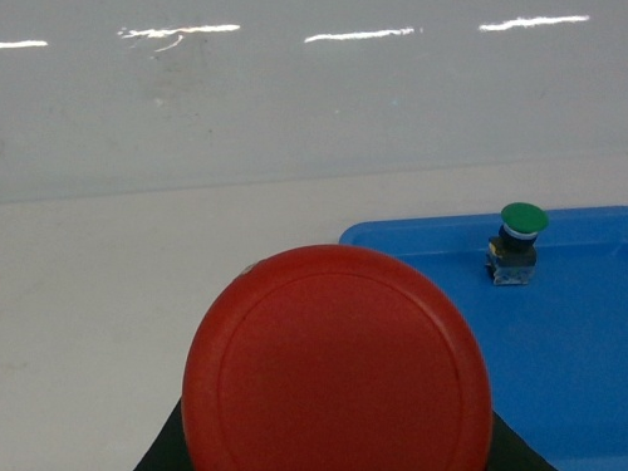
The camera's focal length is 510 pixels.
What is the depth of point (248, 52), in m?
0.595
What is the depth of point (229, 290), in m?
0.069
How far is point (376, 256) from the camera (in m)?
0.069
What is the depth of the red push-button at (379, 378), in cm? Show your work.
Real size ≈ 3.9 cm
Opposite edges: (184, 378), (487, 378)
Size in the image = 487 - 184 = 303 px
Distance from the camera = focal length × real size / size in the image = 510 × 3.9 / 303 = 6.6 cm
